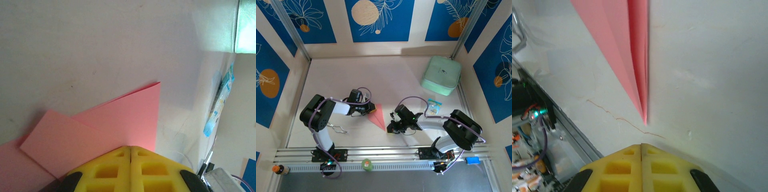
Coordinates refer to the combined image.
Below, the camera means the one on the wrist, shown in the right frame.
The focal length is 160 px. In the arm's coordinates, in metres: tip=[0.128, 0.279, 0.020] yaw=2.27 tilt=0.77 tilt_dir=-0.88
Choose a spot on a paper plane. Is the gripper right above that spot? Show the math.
Paper plane: at (629, 52)
Spot straight below the gripper: (654, 142)
Gap right in the picture ~ -0.019 m
Gap up in the picture ~ 0.055 m
Picture right, in the arm's axes = (cos(yaw), sin(yaw)) = (cos(2.27), sin(2.27)) = (-0.644, 0.765)
Picture up, in the arm's axes = (-sin(yaw), cos(yaw)) = (-0.765, -0.644)
Move = gap right * picture right + gap up * picture up = -0.019 * (-0.644, 0.765) + 0.055 * (-0.765, -0.644) = (-0.030, -0.050) m
New position = tip + move = (0.128, 0.279) + (-0.030, -0.050) = (0.098, 0.229) m
Length of the move = sqrt((-0.030)**2 + (-0.050)**2) = 0.058 m
Lined up (within 0.02 m)? 0.058 >= 0.02, so no
